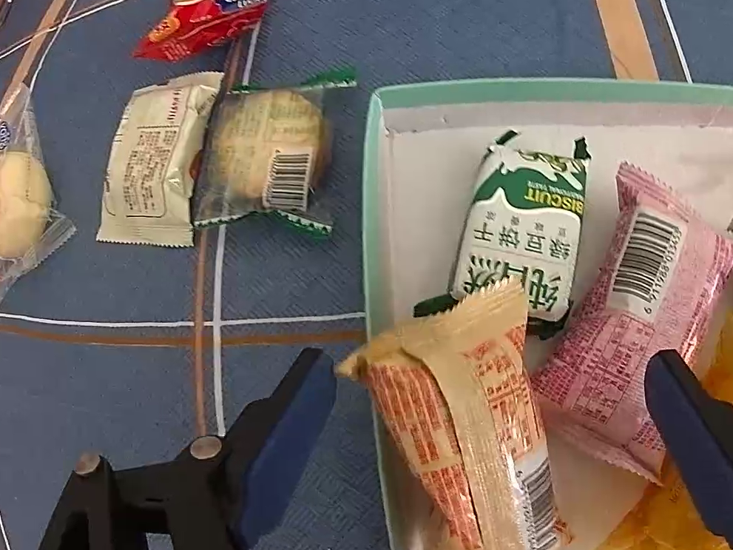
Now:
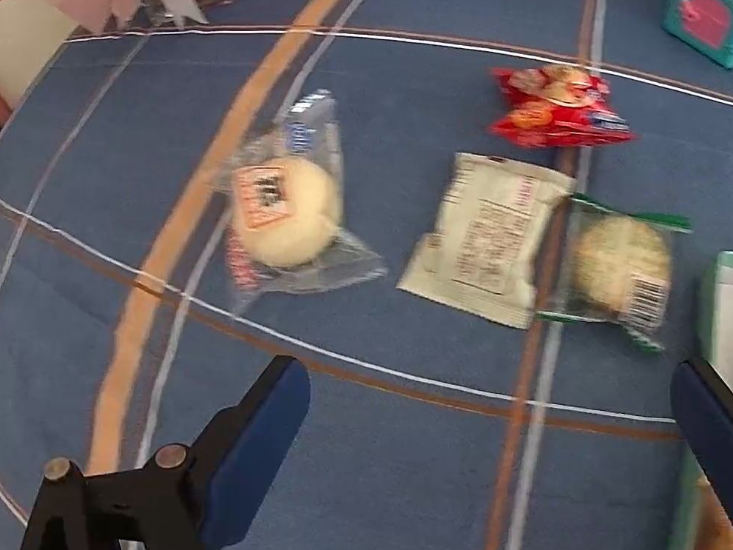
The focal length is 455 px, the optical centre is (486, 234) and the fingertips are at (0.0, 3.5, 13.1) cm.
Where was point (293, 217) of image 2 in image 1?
out of view
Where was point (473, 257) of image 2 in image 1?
[133, 188]
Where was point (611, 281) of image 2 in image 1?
[250, 166]
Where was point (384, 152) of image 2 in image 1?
[88, 116]
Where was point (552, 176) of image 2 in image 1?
[204, 78]
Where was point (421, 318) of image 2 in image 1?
[116, 264]
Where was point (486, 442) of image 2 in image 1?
[177, 376]
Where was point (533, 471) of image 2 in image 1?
[223, 401]
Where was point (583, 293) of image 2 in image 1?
[225, 188]
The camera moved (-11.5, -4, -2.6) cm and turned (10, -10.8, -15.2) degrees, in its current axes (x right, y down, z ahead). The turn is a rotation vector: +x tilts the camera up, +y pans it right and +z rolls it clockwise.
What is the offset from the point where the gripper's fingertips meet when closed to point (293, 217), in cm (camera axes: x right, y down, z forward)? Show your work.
Match in image 1: out of view, so can't triangulate
Depth ~ 19.3 cm
Right of the camera ~ -8.8 cm
Down from the camera ~ -0.8 cm
From the fingertips = (right, down, depth) - fingertips = (-8.8, -0.8, 19.3) - (0.0, 3.5, 13.1) = (-8.8, -4.3, 6.2) cm
Is that point where the fingertips would close? no
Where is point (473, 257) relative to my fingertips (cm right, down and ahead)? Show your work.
Match in image 1: (133, 188)
Lens distortion: too large to triangulate
Depth ~ 21.8 cm
Right of the camera = (x - centre x) * depth / focal length = (473 - 486) * 21.8 / 455 = -0.6 cm
Down from the camera = (y - centre y) * depth / focal length = (257 - 234) * 21.8 / 455 = 1.1 cm
From the fingertips = (right, down, depth) - fingertips = (-0.6, 1.1, 21.8) - (0.0, 3.5, 13.1) = (-0.6, -2.4, 8.7) cm
Is that point where the fingertips would close? no
